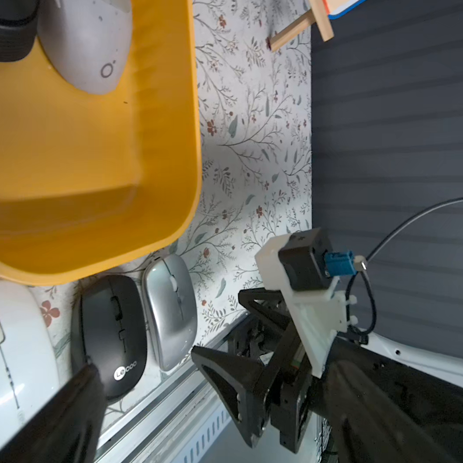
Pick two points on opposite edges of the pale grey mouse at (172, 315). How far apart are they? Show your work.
True span ≈ 10.2 cm
Edge pixels: (159, 259), (183, 357)
Apparent span = √((183 - 159)² + (357 - 259)²) = 101 px
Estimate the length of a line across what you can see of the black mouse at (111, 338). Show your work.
True span ≈ 5.7 cm
Edge pixels: (71, 340), (146, 337)
Apparent span = √((146 - 71)² + (340 - 337)²) = 75 px
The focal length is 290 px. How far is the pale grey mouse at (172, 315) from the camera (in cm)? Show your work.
Distance = focal length × true span / apparent span = 290 × 10.2 / 101 = 29.3 cm
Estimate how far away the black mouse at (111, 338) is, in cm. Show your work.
Distance = focal length × true span / apparent span = 290 × 5.7 / 75 = 22.0 cm
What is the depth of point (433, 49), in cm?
54.1
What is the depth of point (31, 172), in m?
0.192
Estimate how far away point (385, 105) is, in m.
0.598
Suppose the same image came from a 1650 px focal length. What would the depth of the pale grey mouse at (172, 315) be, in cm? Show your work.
Distance = focal length × true span / apparent span = 1650 × 10.2 / 101 = 166.6 cm
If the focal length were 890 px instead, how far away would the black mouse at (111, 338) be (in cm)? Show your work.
Distance = focal length × true span / apparent span = 890 × 5.7 / 75 = 67.6 cm
